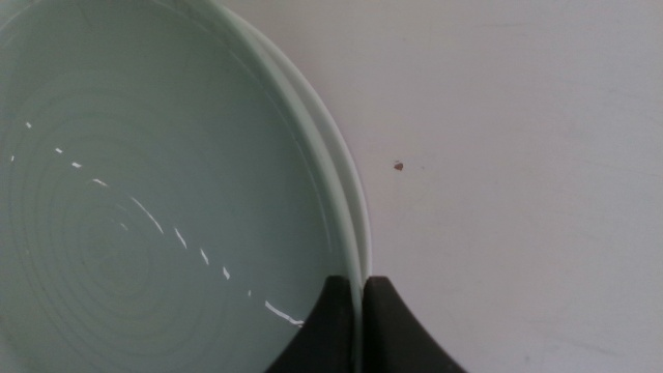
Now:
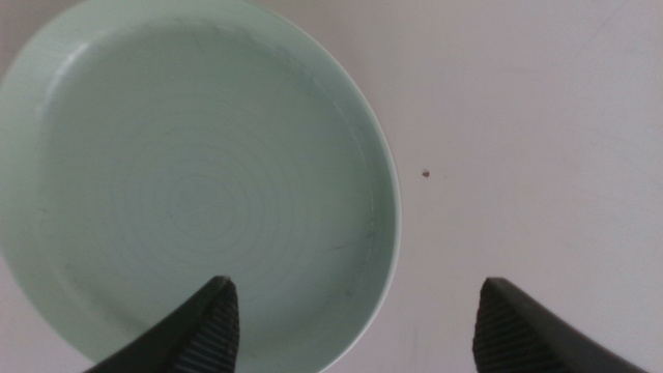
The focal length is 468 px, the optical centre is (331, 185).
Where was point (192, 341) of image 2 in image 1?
on the gripper
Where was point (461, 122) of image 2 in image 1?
[435, 96]
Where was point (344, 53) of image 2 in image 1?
[278, 27]
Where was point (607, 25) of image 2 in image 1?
out of view
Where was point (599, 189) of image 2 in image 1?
[621, 160]
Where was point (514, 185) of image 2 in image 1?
[512, 168]
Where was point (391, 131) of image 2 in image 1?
[348, 117]
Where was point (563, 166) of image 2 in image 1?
[571, 136]
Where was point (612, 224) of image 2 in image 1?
[644, 203]
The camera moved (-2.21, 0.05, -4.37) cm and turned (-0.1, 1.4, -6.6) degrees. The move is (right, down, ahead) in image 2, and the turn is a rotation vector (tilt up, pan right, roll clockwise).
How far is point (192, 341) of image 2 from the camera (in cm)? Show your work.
Match in image 1: it moves with the camera, so can't triangulate
Estimated depth ≈ 8.8 cm
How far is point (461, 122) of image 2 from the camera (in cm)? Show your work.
Match in image 1: (435, 96)
Lens distortion: small
With the camera's turn undone = (435, 96) rotated by (0.1, -1.4, 6.6) degrees = (433, 107)
Shift in x = 433 - 461 = -28 px
Pixels from centre = 433 - 331 = 102 px
Depth = (focal length · move right - pixels from centre · move ahead) / shift = (468 · (-2.21) - 102 · (-4.37)) / (-28) = (-1034.28 - (-445.74)) / (-28) = -588.54 / (-28) = 21.0 cm
